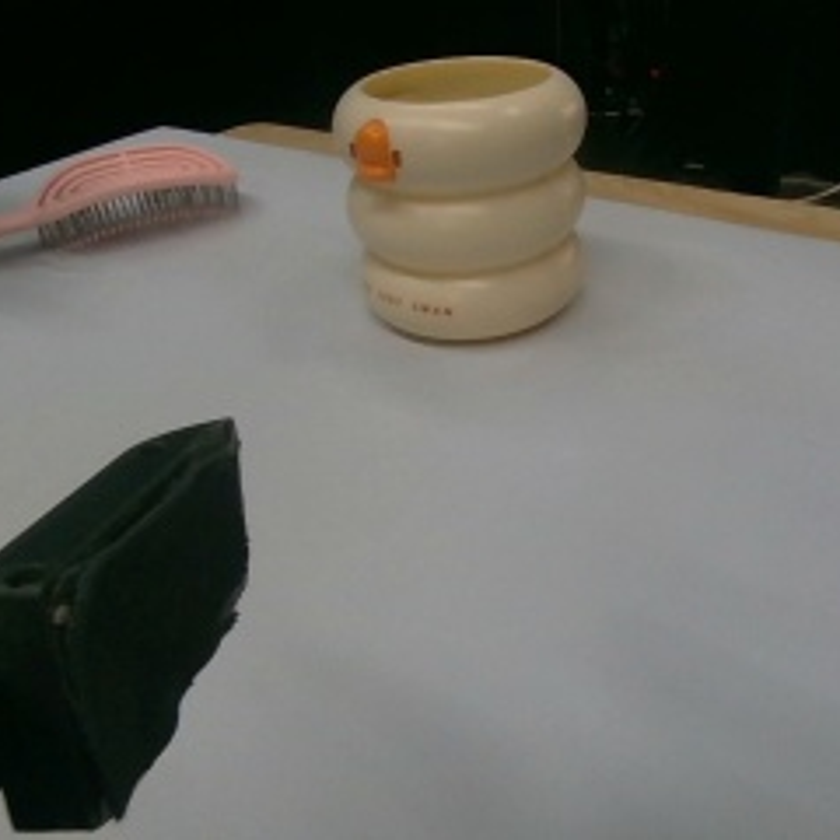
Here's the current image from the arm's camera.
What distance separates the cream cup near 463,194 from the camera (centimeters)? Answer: Around 28.4 cm.
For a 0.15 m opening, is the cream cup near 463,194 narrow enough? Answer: Yes.
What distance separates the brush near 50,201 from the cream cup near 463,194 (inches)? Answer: Around 11.4 in.
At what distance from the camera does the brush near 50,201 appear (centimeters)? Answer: Around 43.5 cm.
